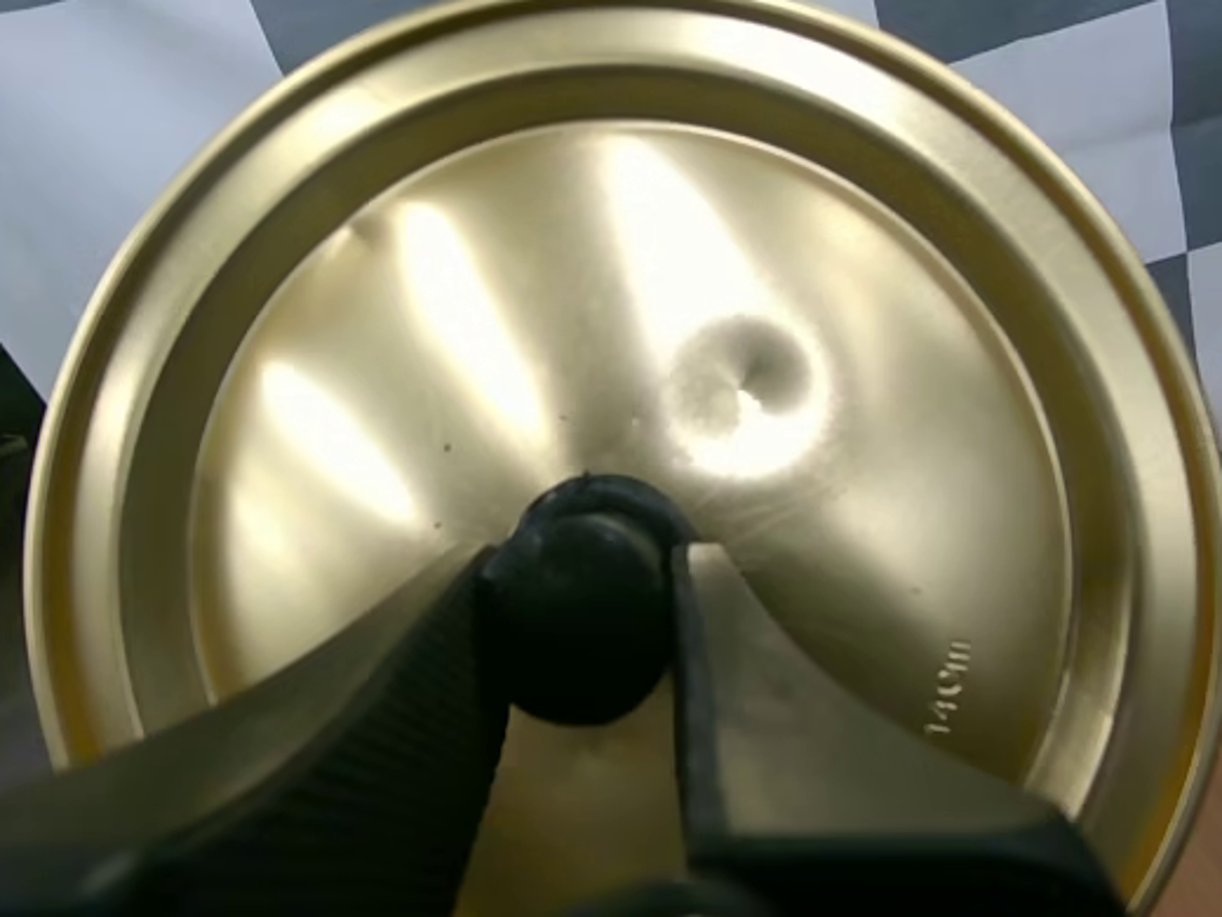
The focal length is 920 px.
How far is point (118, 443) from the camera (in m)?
0.149
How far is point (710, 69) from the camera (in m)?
0.148
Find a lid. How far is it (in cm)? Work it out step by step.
Position in the image: (699, 241)
Edge pixels: (82, 334), (1221, 483)
Size in pixels = √((1221 − 82)² + (483 − 334)²) = 1149 px
True size ≈ 18.1 cm
Distance = focal length × true size ÷ size in pixels = 920 × 18.1 ÷ 1149 = 14.5 cm
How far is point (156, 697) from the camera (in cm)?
14.9
